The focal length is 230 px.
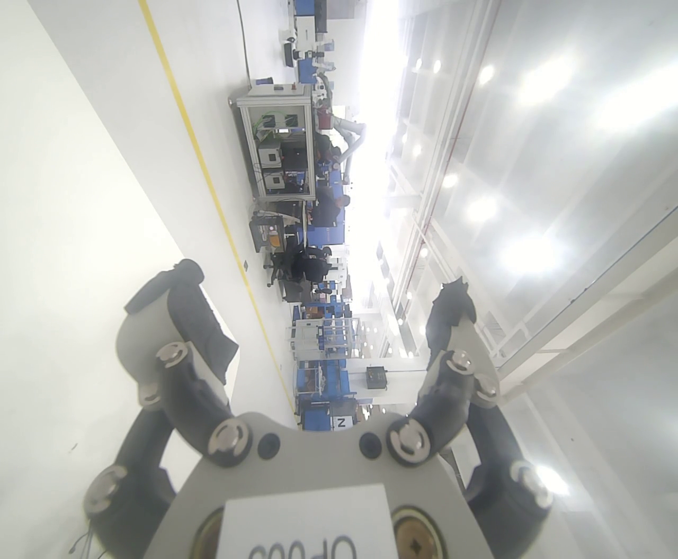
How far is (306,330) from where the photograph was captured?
5.72 m

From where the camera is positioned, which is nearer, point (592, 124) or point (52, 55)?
point (52, 55)

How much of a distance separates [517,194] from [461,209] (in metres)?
1.21

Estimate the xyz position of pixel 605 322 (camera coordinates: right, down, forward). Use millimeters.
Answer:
(3914, 633, 3311)

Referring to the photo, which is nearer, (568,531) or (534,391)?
(568,531)

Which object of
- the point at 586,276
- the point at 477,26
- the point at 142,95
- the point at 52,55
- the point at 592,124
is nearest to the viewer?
the point at 52,55

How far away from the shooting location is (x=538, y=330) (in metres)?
3.98

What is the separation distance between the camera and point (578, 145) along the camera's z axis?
9.551 ft

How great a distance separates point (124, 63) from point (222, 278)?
1.52 metres

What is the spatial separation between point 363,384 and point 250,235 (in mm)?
4724

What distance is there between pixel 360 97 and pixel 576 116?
4.02m

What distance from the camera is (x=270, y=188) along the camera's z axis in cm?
318.4

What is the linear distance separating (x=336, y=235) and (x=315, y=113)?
81.24 inches

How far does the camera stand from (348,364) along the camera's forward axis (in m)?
6.07

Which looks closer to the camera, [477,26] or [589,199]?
[589,199]

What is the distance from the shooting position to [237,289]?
2578 millimetres

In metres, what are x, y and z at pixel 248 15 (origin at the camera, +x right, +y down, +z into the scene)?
(-1.005, -3.401, 3.065)

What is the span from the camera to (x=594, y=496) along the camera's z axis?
3108 millimetres

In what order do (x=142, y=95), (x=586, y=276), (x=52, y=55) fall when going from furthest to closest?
(x=586, y=276)
(x=142, y=95)
(x=52, y=55)

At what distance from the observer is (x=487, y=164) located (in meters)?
4.20

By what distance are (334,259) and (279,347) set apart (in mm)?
2049

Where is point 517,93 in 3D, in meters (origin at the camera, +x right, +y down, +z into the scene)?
(2.849, -2.729, 3.510)

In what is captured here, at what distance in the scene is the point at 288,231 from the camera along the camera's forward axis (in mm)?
3711
